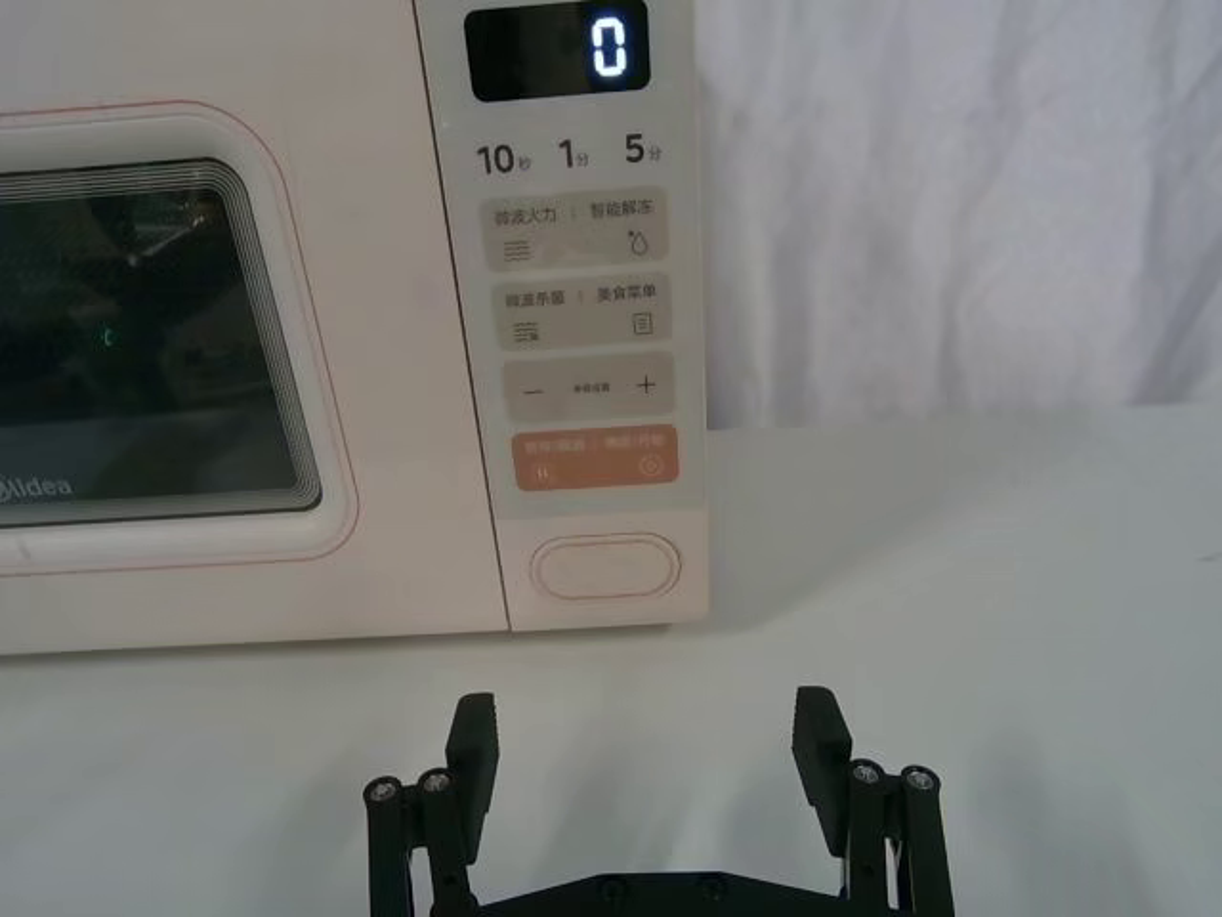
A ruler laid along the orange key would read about 59 millimetres.
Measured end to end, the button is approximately 57 millimetres.
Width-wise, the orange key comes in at 23 millimetres.
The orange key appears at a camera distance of 272 millimetres.
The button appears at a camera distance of 292 millimetres.
